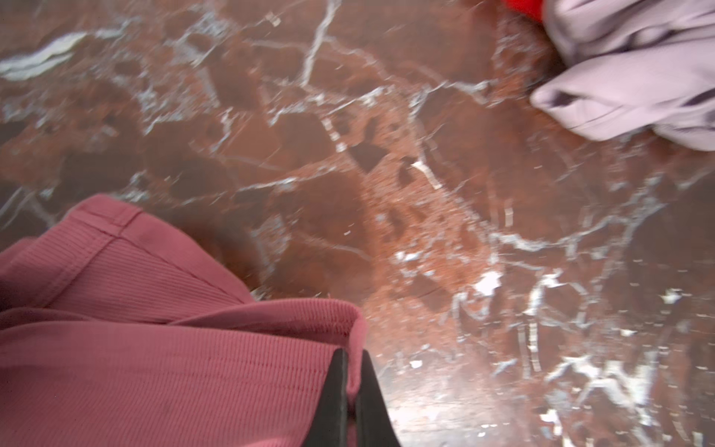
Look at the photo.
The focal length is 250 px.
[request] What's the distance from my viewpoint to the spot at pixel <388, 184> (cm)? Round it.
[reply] Approximately 19 centimetres.
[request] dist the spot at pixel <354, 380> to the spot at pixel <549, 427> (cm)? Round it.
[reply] Roughly 20 centimetres.
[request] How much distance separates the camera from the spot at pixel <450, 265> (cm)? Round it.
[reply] It's roughly 19 centimetres from the lens.
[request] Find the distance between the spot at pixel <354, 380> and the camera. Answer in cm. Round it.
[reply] Depth: 8 centimetres.
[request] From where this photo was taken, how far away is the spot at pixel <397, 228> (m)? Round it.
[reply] Depth: 0.19 metres.
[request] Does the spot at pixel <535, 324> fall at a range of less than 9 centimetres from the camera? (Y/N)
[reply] N
